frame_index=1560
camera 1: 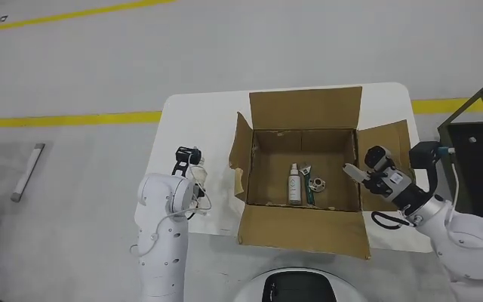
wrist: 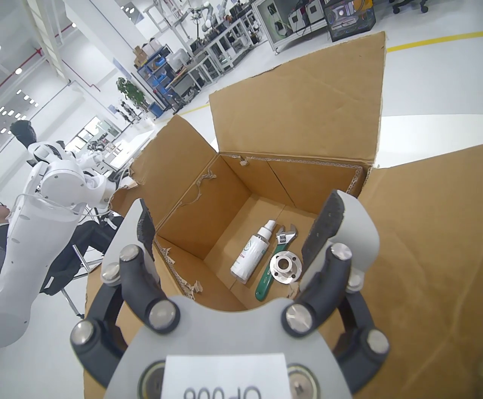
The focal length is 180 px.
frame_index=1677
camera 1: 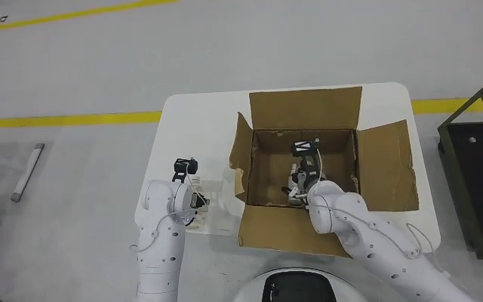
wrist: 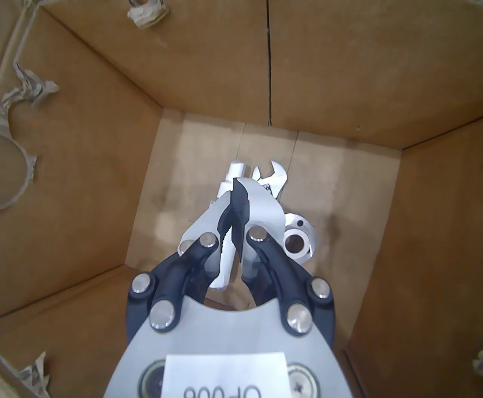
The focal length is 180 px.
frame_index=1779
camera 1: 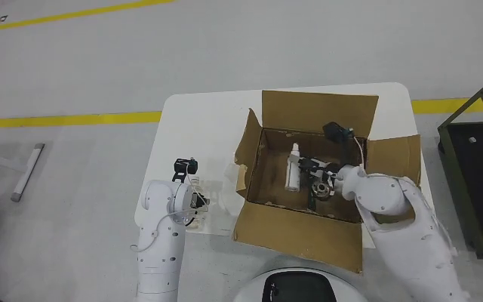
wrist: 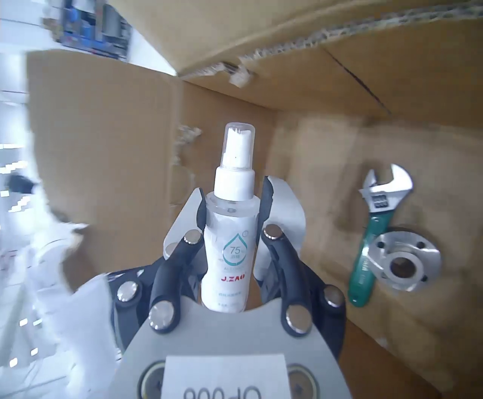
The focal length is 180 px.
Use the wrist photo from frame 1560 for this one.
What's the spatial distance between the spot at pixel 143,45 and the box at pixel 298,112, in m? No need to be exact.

6.6m.

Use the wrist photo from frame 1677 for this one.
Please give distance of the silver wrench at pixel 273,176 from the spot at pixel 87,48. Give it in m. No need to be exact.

0.2m.

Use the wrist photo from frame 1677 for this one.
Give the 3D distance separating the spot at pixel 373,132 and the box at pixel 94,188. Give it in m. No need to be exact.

0.3m.

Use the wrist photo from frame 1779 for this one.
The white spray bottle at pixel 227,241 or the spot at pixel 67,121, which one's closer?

The white spray bottle at pixel 227,241.

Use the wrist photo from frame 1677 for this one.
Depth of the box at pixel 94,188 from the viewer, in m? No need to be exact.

0.2m.

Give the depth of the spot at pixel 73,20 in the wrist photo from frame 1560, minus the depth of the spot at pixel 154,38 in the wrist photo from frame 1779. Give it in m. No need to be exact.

3.7m.

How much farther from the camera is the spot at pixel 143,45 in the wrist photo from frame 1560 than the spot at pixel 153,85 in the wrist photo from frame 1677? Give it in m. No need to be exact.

4.6m.

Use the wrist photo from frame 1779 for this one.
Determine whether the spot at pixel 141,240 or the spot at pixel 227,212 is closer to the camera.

The spot at pixel 227,212.

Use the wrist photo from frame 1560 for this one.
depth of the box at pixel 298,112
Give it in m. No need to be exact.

0.2m.

